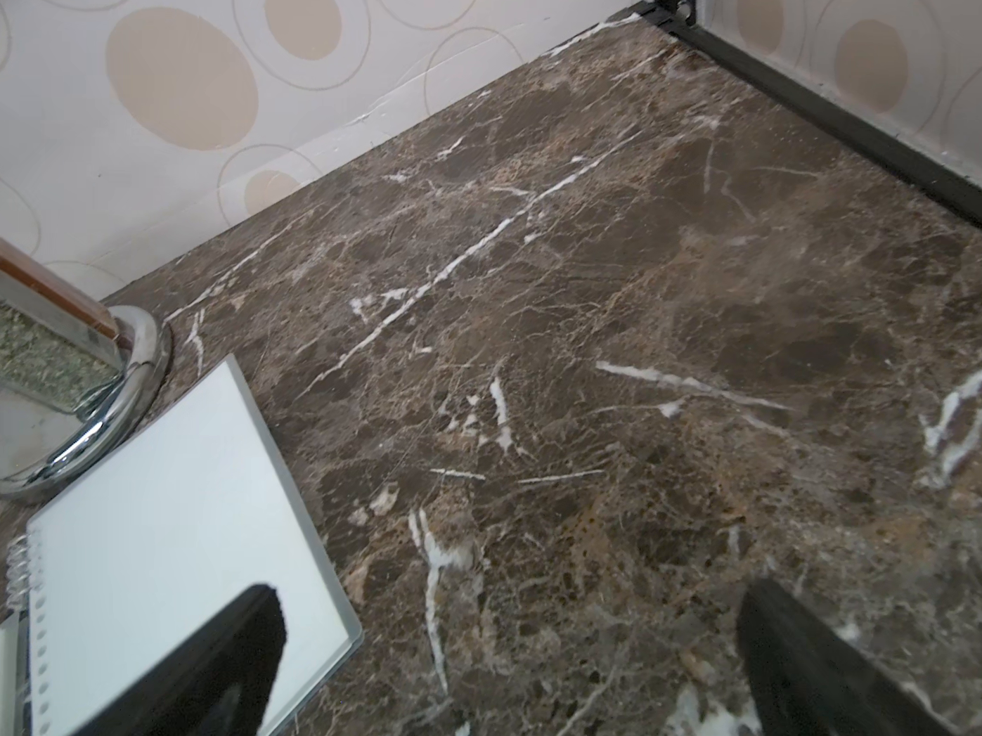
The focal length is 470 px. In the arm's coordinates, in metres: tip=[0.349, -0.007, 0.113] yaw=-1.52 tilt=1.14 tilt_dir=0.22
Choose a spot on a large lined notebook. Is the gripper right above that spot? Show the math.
Large lined notebook: at (183, 522)
Spot straight below the gripper: (604, 658)
Offset right in the picture ~ -0.226 m
Offset up in the picture ~ 0.062 m
Picture right, in the arm's axes = (cos(yaw), sin(yaw)) = (cos(-1.52), sin(-1.52)) = (0.051, -0.999)
Picture up, in the arm's axes = (-sin(yaw), cos(yaw)) = (0.999, 0.051)
Move = offset right * picture right + offset up * picture up = -0.226 * (0.051, -0.999) + 0.062 * (0.999, 0.051) = (0.050, 0.229) m
Goal = tip + move = (0.349, -0.007) + (0.050, 0.229) = (0.399, 0.222) m
Distance to move = sqrt(0.050**2 + 0.229**2) = 0.234 m
Lined up (within 0.02 m)? 0.234 >= 0.02, so no
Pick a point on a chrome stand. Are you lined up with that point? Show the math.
Chrome stand: at (33, 449)
Spot straight below the gripper: (604, 658)
Offset right in the picture ~ -0.365 m
Offset up in the picture ~ 0.113 m
Picture right, in the arm's axes = (cos(yaw), sin(yaw)) = (cos(-1.52), sin(-1.52)) = (0.051, -0.999)
Picture up, in the arm's axes = (-sin(yaw), cos(yaw)) = (0.999, 0.051)
Move = offset right * picture right + offset up * picture up = -0.365 * (0.051, -0.999) + 0.113 * (0.999, 0.051) = (0.094, 0.370) m
Goal = tip + move = (0.349, -0.007) + (0.094, 0.370) = (0.443, 0.363) m
Distance to move = sqrt(0.094**2 + 0.370**2) = 0.382 m
Lined up (within 0.02 m)? 0.382 >= 0.02, so no
